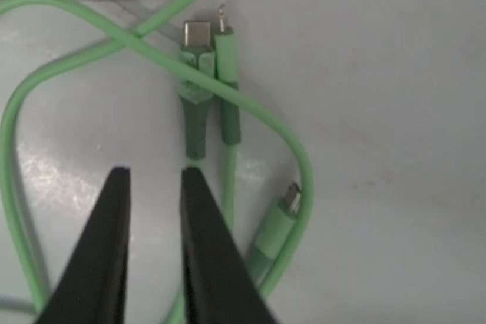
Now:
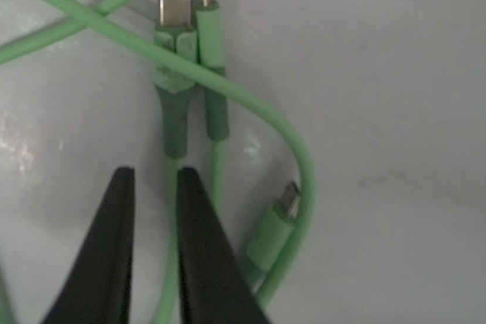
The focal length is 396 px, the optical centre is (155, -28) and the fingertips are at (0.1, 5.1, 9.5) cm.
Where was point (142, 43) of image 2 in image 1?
[170, 61]
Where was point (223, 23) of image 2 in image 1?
[237, 46]
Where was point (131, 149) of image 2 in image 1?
[159, 151]
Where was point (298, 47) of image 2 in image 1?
[300, 67]
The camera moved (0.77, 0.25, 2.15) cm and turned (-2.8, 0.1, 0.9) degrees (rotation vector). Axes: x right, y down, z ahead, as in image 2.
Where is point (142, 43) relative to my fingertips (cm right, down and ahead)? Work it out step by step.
Match in image 1: (170, 61)
Lens distortion: small
With the camera's turn undone = (170, 61) rotated by (2.8, -0.1, -0.9) degrees = (170, 41)
Disparity in x = 170 - 142 = 28 px
Pixels from centre = 170 - 155 = 15 px
Depth = (focal length * move right - pixels from centre * move ahead) / disparity = (396 * 0.77 - 15 * 2.15) / 28 = (304.92 - 32.25) / 28 = 272.67 / 28 = 9.7 cm
Right of the camera = (x - centre x) * depth / focal length = (142 - 155) * 9.7 / 396 = -0.3 cm
Down from the camera = (y - centre y) * depth / focal length = (43 - (-28)) * 9.7 / 396 = 1.7 cm
From the fingertips = (right, down, depth) - fingertips = (-0.3, 1.7, 9.7) - (0.1, 5.1, 9.5) = (-0.4, -3.4, 0.2) cm
If I closed now, would that point be between the fingertips? no
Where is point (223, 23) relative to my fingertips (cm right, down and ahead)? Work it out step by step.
Match in image 1: (237, 46)
Lens distortion: small, but non-square pixels can throw off triangulation
Depth by eye ≈ 10.3 cm
Right of the camera = (x - centre x) * depth / focal length = (223 - 155) * 10.3 / 396 = 1.8 cm
Down from the camera = (y - centre y) * depth / focal length = (23 - (-28)) * 10.3 / 396 = 1.3 cm
From the fingertips = (right, down, depth) - fingertips = (1.8, 1.3, 10.3) - (0.1, 5.1, 9.5) = (1.7, -3.8, 0.8) cm
If I closed now, would that point be between the fingertips? no
